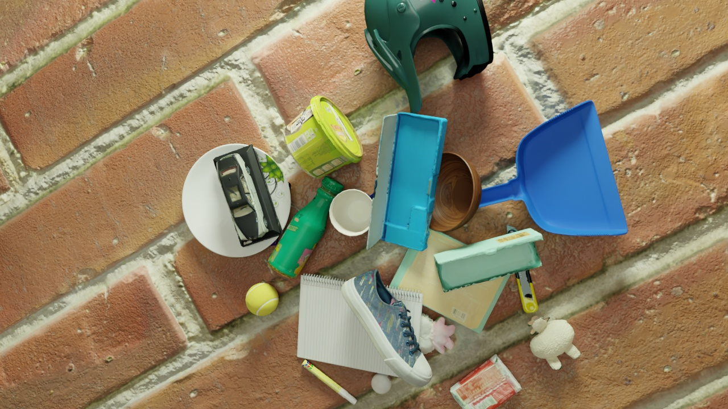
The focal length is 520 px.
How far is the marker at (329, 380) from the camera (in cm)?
105.3
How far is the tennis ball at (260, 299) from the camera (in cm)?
104.4
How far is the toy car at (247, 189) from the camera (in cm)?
101.2
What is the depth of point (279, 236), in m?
1.052
